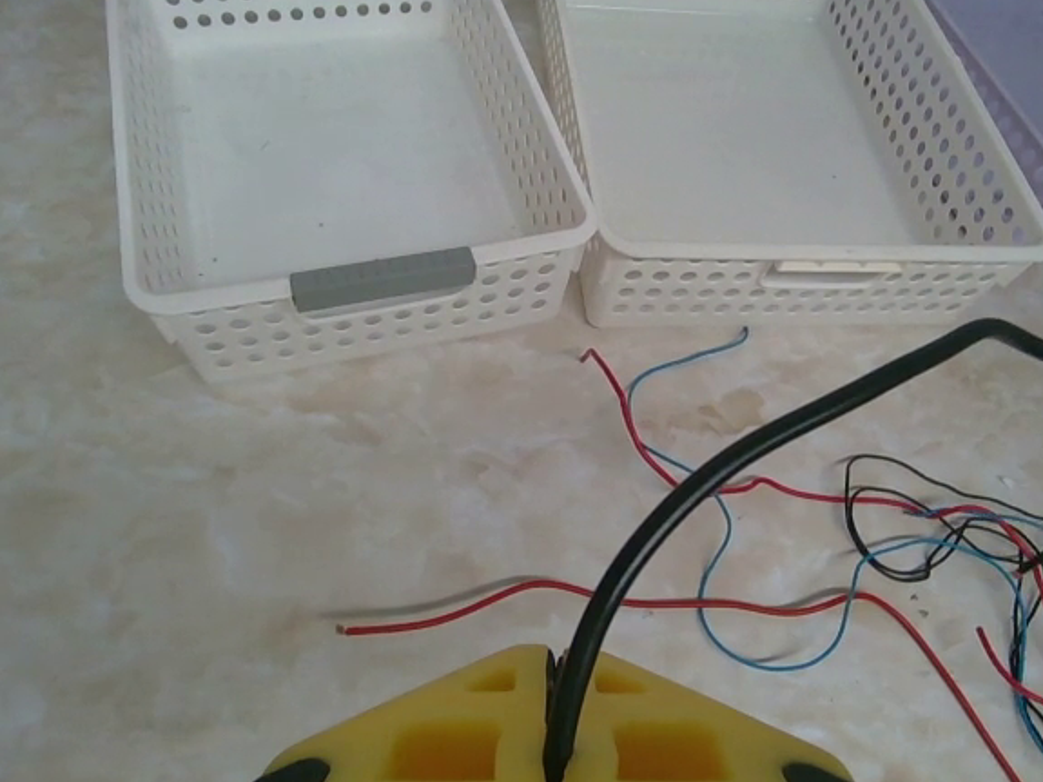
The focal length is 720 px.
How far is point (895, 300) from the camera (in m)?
0.411
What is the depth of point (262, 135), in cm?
44.7
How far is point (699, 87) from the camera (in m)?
0.524
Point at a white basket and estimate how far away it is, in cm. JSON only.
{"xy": [311, 133], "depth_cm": 45.3}
